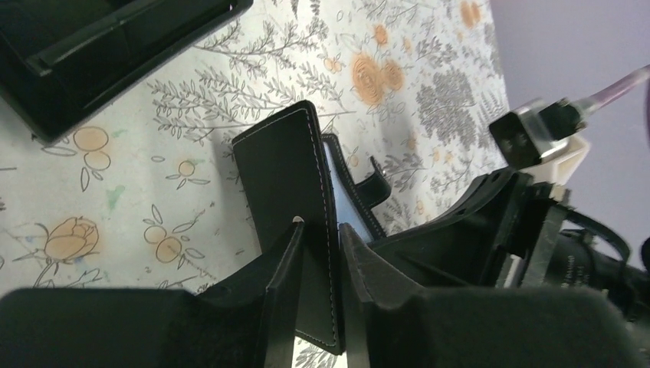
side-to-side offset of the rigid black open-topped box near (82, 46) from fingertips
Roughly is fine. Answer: It comes to 8 cm to the left.
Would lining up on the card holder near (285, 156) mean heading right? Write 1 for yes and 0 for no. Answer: 0
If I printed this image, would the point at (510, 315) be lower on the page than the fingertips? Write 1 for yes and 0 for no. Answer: 1.
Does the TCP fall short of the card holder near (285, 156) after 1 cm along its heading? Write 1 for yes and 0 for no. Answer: 1
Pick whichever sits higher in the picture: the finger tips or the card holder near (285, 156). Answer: The card holder near (285, 156) is higher in the picture.
